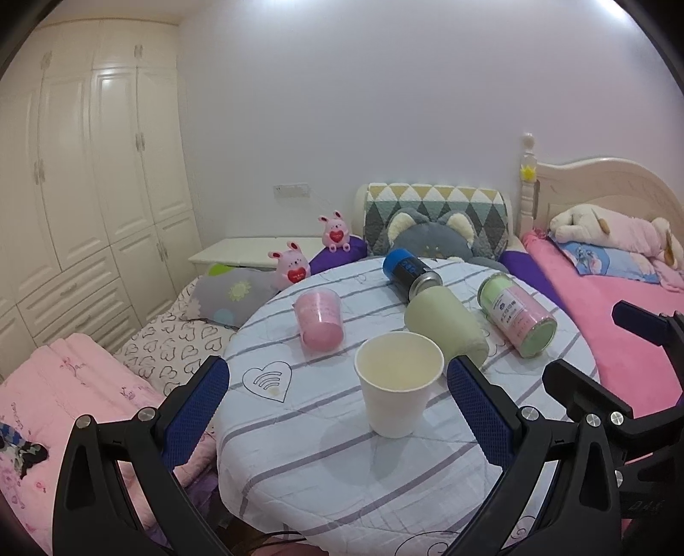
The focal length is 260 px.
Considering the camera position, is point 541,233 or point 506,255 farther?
point 541,233

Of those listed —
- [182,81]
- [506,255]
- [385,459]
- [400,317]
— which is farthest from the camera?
[182,81]

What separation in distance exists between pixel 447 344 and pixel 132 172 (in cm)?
195.7

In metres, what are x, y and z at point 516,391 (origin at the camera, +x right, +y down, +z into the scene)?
(0.204, 0.125, 0.229)

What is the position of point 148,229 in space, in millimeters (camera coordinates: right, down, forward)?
(-1311, -363, 1474)

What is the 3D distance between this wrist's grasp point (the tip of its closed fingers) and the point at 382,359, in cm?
11.7

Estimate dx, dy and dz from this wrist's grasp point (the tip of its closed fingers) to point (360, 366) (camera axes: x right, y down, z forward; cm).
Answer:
(2.0, 3.5, 7.9)

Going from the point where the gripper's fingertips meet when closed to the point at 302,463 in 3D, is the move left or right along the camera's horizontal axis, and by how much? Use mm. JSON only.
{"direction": "left", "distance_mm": 30}

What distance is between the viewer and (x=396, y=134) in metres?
1.118

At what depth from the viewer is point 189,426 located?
0.070 m

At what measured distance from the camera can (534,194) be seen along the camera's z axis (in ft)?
3.158

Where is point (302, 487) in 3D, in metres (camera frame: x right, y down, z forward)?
(-0.029, 0.178, 0.175)

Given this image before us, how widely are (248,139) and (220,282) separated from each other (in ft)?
2.969

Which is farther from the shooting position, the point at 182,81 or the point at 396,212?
the point at 182,81

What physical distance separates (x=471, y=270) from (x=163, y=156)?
2.018 m

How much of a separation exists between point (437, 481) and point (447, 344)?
143mm

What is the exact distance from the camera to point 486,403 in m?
0.072

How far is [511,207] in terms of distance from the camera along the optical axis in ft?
3.466

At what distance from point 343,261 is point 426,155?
2.241 feet

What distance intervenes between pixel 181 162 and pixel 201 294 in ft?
3.892

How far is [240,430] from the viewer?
0.232m

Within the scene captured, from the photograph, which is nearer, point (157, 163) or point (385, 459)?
point (385, 459)

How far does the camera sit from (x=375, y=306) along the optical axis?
0.425 meters

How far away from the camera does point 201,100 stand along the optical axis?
4.418 ft

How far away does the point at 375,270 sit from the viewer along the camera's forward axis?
0.540 meters

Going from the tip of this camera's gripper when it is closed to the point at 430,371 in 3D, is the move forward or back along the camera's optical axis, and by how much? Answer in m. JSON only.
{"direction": "forward", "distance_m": 0.074}

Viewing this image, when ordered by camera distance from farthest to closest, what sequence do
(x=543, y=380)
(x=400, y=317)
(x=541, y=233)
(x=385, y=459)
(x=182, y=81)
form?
(x=182, y=81)
(x=541, y=233)
(x=400, y=317)
(x=385, y=459)
(x=543, y=380)
